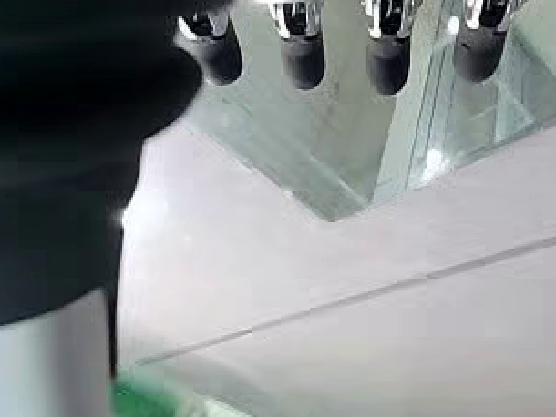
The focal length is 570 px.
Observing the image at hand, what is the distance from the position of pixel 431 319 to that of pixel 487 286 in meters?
0.175

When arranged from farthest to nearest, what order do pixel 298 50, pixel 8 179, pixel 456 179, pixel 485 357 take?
pixel 485 357 > pixel 456 179 > pixel 298 50 > pixel 8 179

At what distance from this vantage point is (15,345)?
7.1cm

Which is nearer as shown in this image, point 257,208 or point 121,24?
point 121,24

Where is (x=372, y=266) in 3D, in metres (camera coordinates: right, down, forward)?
(0.180, 0.110, 1.067)

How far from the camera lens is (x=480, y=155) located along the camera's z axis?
76.7 centimetres

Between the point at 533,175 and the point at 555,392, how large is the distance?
66.8cm

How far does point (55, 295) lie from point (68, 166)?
1.9 centimetres

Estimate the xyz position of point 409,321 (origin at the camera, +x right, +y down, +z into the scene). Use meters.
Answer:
(0.270, 0.231, 1.150)

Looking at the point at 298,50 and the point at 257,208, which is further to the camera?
the point at 257,208

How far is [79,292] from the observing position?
0.235ft

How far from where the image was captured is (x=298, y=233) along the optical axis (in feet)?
3.514

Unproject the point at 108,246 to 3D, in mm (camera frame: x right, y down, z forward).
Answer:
(-21, 5, 75)

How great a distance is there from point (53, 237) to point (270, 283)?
1.203 metres

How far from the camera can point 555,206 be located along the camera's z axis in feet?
2.586

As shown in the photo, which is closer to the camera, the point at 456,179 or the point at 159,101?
the point at 159,101

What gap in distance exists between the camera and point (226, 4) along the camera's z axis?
0.071 m

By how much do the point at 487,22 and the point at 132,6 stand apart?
144mm

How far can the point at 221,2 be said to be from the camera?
0.070 meters

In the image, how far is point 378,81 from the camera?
231mm

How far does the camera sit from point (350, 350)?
1362 millimetres

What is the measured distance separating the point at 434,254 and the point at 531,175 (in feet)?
0.811

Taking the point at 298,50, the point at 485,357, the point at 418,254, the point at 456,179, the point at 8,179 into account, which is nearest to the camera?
the point at 8,179
